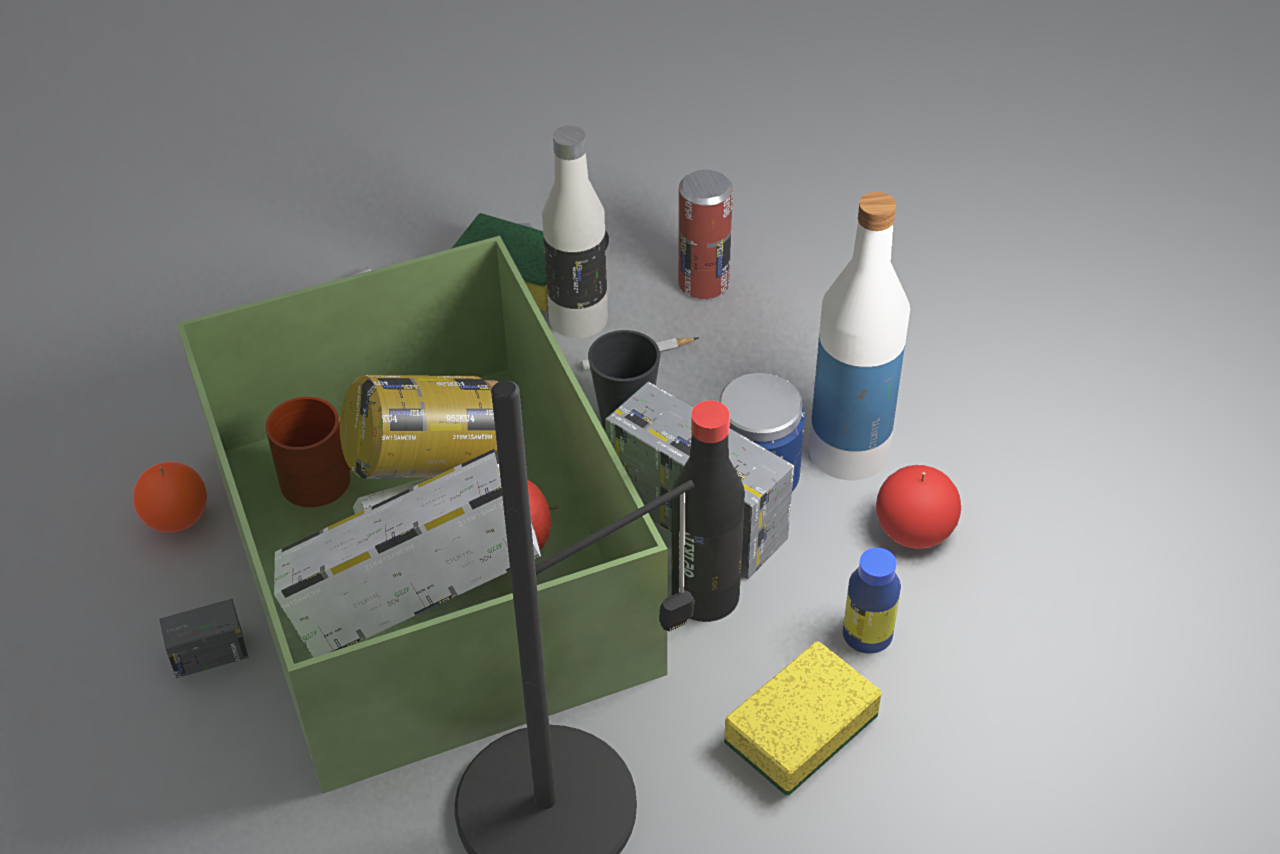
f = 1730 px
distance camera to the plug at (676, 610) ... 4.1 ft
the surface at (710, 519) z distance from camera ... 4.6 ft
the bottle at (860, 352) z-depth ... 4.9 ft
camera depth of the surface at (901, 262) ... 6.0 ft
